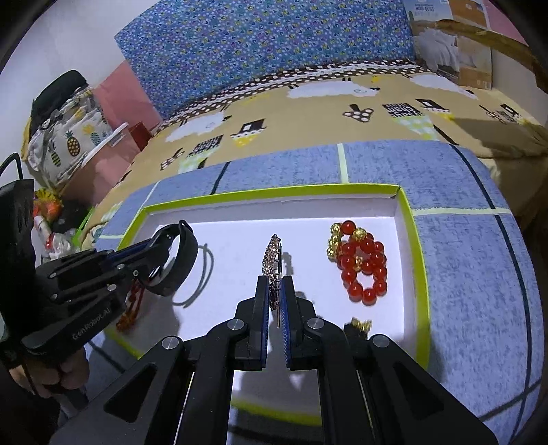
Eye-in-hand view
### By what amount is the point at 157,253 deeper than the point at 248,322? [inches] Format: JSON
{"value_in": 3.1}

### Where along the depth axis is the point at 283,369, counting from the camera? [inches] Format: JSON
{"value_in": 4.3}

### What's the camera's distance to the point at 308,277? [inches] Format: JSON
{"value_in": 5.7}

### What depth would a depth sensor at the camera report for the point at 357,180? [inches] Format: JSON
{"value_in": 7.4}

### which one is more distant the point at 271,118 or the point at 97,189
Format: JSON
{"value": "point at 97,189"}

